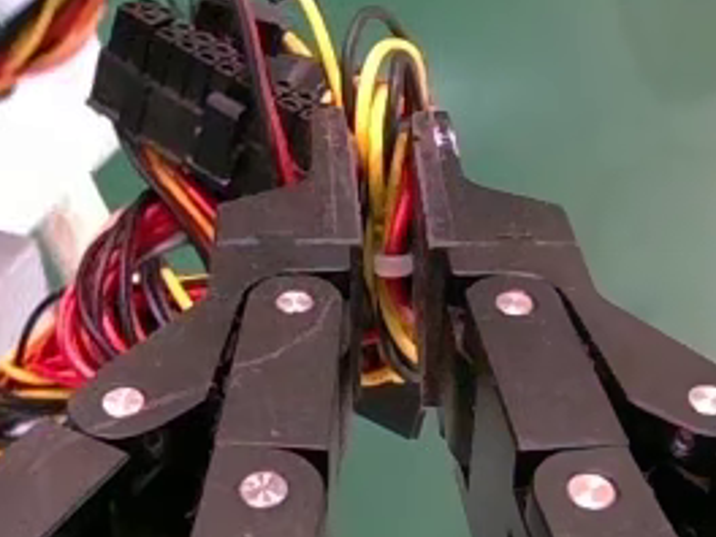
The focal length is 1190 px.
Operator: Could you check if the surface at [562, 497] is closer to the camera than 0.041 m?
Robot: no
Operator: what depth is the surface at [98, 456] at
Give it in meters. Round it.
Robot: ~0.10 m
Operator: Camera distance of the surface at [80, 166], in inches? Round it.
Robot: ~13 in
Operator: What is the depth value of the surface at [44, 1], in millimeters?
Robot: ~281 mm
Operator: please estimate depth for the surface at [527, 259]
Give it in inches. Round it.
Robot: ~5 in
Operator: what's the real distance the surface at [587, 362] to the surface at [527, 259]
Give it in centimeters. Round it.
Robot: ~2 cm
